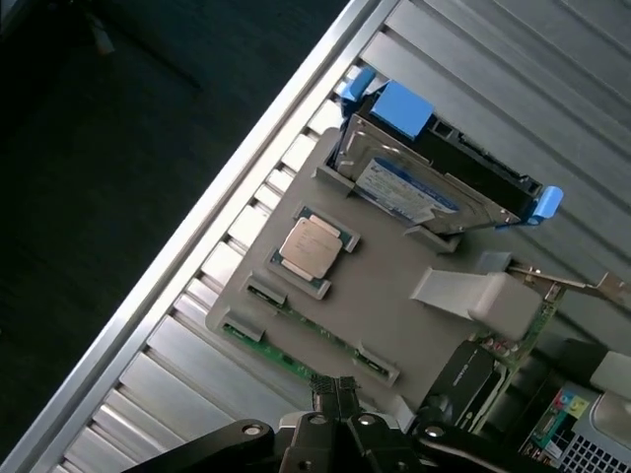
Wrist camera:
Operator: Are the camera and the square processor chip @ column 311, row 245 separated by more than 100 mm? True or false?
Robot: True.
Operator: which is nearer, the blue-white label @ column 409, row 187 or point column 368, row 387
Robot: That's the blue-white label @ column 409, row 187.
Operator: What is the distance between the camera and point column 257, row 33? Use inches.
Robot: Estimated at 48.6 in.
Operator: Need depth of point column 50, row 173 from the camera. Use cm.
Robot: 119.1 cm, roughly.
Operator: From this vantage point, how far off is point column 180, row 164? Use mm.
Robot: About 1198 mm from the camera.
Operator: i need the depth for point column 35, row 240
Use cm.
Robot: I'd estimate 117.8 cm.
